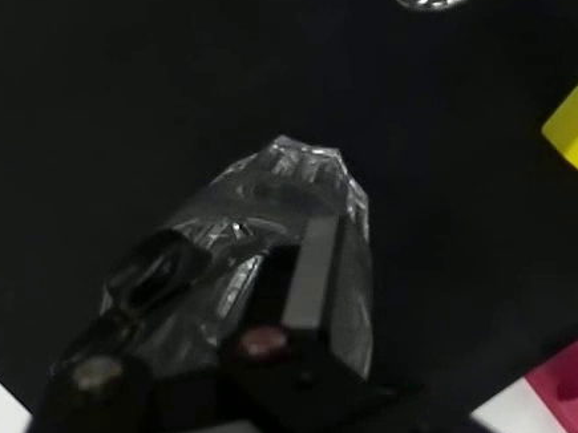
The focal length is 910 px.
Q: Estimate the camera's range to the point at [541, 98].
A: 35 centimetres.
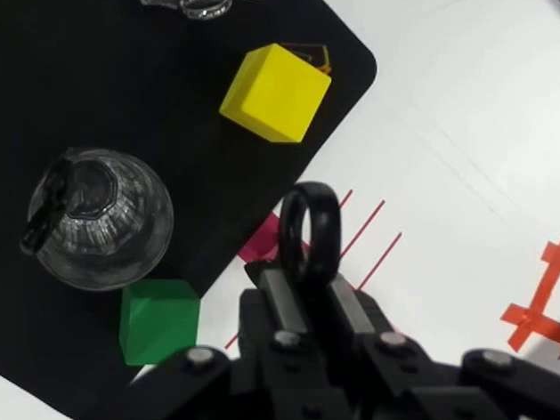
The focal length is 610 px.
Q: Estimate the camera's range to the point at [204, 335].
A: 49 centimetres.
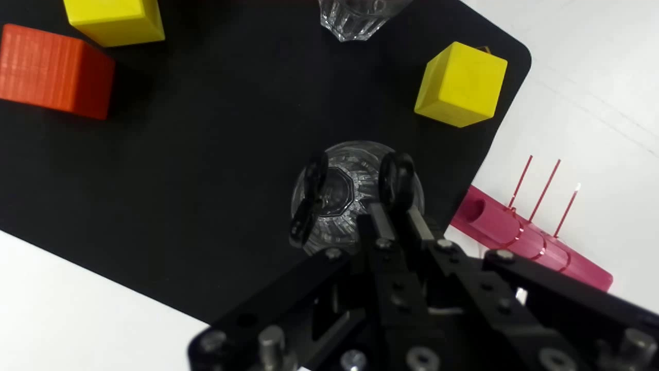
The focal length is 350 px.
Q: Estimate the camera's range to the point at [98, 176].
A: 29 centimetres.
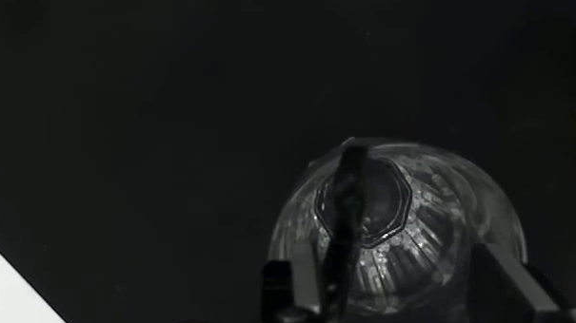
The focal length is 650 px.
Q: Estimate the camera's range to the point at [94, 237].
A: 33 centimetres.
